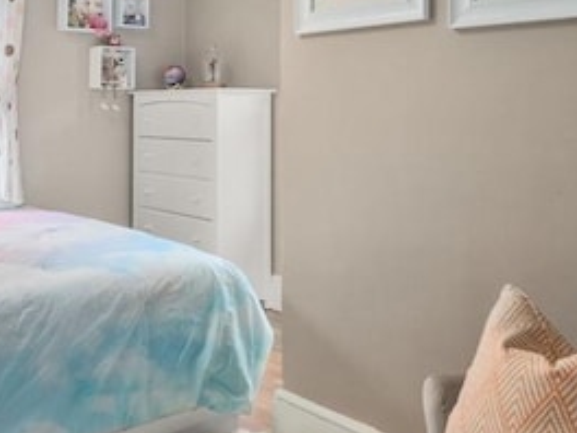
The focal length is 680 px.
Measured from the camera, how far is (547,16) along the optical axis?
199 centimetres

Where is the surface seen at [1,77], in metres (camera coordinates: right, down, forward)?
(-1.72, -0.83, 3.76)

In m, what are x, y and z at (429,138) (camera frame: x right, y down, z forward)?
(0.42, -0.25, 2.30)

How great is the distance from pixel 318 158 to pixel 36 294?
3.78ft

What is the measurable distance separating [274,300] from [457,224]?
229cm

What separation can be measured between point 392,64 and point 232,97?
1.84m

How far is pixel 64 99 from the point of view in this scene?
4167 mm

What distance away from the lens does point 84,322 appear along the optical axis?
2.12 meters

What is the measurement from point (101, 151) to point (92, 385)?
254cm

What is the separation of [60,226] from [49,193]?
1.21 m

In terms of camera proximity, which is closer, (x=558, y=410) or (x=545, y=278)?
(x=558, y=410)

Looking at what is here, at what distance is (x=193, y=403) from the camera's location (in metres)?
2.50

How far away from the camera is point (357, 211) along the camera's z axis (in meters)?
2.51

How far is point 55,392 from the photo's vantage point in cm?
206

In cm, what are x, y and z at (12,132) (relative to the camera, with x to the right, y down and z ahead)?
(-167, -50, 382)

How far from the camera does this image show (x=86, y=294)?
2150 mm

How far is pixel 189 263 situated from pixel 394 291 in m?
0.71

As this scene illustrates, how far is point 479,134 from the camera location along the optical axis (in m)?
2.19

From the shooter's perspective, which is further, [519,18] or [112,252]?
[112,252]

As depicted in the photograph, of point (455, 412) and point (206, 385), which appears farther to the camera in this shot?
point (206, 385)

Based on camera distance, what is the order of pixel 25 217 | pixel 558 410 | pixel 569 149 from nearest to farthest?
pixel 558 410, pixel 569 149, pixel 25 217

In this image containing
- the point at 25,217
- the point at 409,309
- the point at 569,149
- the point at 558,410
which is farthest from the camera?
the point at 25,217

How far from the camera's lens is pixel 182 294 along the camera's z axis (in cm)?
242
